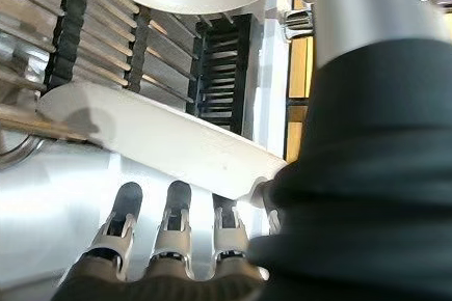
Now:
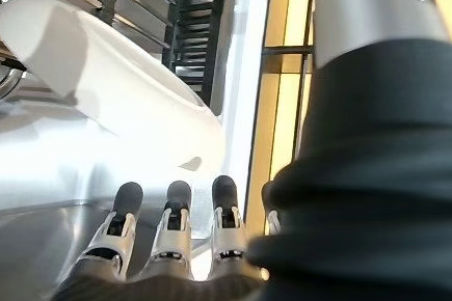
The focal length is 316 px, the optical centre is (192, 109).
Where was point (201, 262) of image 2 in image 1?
out of view
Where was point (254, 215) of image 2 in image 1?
hidden
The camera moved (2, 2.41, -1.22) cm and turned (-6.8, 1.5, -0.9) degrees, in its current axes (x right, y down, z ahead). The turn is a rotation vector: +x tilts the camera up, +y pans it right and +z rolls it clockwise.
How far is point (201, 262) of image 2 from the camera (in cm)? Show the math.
In image 1: out of view, so can't triangulate
Depth by eye ≈ 35.7 cm
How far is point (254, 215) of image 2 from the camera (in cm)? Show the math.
In image 1: hidden, so can't triangulate
Depth by eye ≈ 44.8 cm
